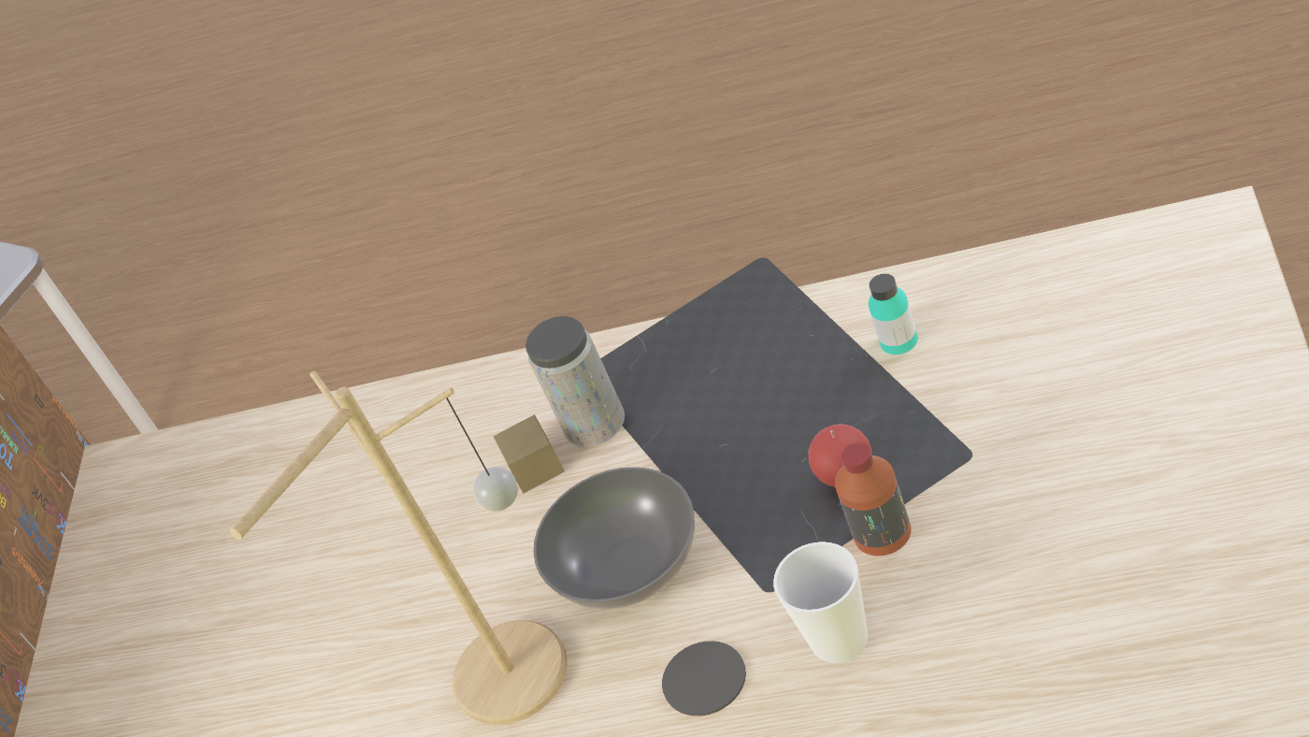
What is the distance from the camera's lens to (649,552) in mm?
2166

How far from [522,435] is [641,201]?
4.543 ft

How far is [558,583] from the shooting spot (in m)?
2.136

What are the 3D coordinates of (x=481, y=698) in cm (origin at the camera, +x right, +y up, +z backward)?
(-18.1, -34.7, -208.4)

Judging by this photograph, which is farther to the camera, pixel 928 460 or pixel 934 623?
pixel 928 460

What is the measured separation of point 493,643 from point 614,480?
24.3 cm

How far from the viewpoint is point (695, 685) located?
2029mm

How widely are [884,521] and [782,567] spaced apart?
5.30 inches

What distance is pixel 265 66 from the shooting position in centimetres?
426.1

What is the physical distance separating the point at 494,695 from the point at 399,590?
21.8 cm

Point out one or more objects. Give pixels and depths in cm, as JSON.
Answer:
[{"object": "cube", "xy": [528, 454], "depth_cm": 225.0}, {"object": "bowl", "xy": [615, 538], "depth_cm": 219.3}]

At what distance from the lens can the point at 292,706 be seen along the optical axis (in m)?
2.170

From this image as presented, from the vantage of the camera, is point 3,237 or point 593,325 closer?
point 593,325

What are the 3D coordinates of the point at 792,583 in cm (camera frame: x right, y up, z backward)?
(13.8, -21.5, -198.7)

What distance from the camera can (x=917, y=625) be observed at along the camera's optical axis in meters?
2.004

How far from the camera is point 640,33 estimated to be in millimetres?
3948

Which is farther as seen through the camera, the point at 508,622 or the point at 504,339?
the point at 504,339

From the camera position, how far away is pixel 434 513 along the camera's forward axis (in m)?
2.306
